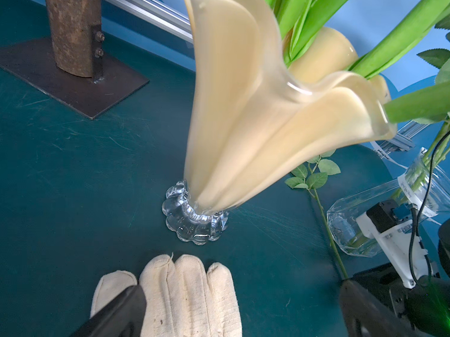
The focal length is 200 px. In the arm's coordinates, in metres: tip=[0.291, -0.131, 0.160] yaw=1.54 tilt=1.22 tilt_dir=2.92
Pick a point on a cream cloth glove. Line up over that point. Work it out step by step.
Cream cloth glove: at (192, 307)
Where the gripper would land: (174, 317)
Offset right in the image ≈ 0.016 m
Offset up in the image ≈ 0.008 m
Image right, in the arm's axes = (cos(yaw), sin(yaw)) = (cos(1.54), sin(1.54)) = (0.031, 1.000)
Image up, in the arm's axes = (-sin(yaw), cos(yaw)) = (-1.000, 0.031)
Move = offset right × image right + offset up × image up = 0.016 × (0.031, 1.000) + 0.008 × (-1.000, 0.031) = (-0.008, 0.016) m
Goal = tip + move = (0.291, -0.131) + (-0.008, 0.016) = (0.283, -0.115) m
Length of the move = √((-0.008)² + 0.016²) = 0.018 m
Lined up before moving (within 0.02 m)? 0.018 < 0.02, so yes
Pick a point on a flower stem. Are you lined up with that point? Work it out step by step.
Flower stem: at (314, 195)
Where the gripper would land: (174, 317)
Offset right in the image ≈ 0.237 m
Offset up in the image ≈ 0.202 m
Image right, in the arm's axes = (cos(yaw), sin(yaw)) = (cos(1.54), sin(1.54)) = (0.031, 1.000)
Image up, in the arm's axes = (-sin(yaw), cos(yaw)) = (-1.000, 0.031)
Move = offset right × image right + offset up × image up = 0.237 × (0.031, 1.000) + 0.202 × (-1.000, 0.031) = (-0.195, 0.243) m
Goal = tip + move = (0.291, -0.131) + (-0.195, 0.243) = (0.096, 0.112) m
Length of the move = √((-0.195)² + 0.243²) = 0.312 m
Lined up (within 0.02 m)? 0.312 ≥ 0.02, so no
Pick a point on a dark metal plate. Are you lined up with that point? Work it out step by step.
Dark metal plate: at (26, 59)
Where the gripper would land: (174, 317)
Offset right in the image ≈ -0.250 m
Offset up in the image ≈ 0.254 m
Image right, in the arm's axes = (cos(yaw), sin(yaw)) = (cos(1.54), sin(1.54)) = (0.031, 1.000)
Image up, in the arm's axes = (-sin(yaw), cos(yaw)) = (-1.000, 0.031)
Move = offset right × image right + offset up × image up = -0.250 × (0.031, 1.000) + 0.254 × (-1.000, 0.031) = (-0.262, -0.242) m
Goal = tip + move = (0.291, -0.131) + (-0.262, -0.242) = (0.029, -0.373) m
Length of the move = √((-0.262)² + (-0.242)²) = 0.357 m
Lined up (within 0.02 m)? 0.357 ≥ 0.02, so no
